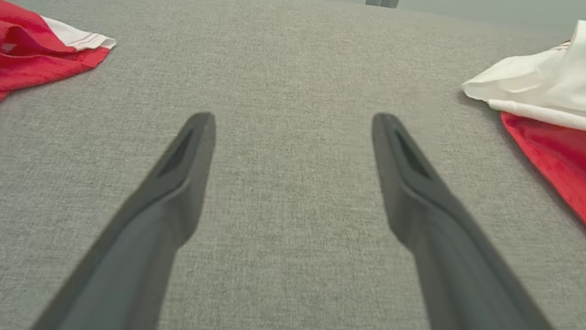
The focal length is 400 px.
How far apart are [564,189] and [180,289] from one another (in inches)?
8.57

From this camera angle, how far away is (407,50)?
332mm

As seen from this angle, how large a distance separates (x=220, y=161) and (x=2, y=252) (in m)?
0.10

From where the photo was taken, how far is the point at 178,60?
274 millimetres

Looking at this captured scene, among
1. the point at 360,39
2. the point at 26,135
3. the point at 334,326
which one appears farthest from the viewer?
the point at 360,39

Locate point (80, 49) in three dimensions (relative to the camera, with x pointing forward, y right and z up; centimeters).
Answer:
(25.6, -14.6, 7.8)

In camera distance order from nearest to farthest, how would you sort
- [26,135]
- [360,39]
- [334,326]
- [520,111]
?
[334,326] < [26,135] < [520,111] < [360,39]

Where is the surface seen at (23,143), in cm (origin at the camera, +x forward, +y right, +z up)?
(20.5, -14.5, 1.1)

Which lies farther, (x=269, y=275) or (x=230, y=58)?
(x=230, y=58)

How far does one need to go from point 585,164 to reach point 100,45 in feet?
1.07

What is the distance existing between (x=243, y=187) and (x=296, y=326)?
0.07 metres

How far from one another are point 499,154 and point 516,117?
37mm

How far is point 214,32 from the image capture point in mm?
308

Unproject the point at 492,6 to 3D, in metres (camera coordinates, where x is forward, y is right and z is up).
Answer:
(0.737, 0.390, 0.306)

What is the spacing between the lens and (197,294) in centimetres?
17.1

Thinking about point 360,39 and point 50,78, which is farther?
point 360,39

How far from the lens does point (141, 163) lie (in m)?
0.21

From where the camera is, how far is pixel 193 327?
0.537 ft

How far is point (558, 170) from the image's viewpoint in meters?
0.24

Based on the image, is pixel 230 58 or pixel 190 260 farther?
pixel 230 58

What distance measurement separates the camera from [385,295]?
183mm

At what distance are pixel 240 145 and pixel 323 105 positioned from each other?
0.221 feet

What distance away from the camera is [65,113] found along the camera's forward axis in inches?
8.82
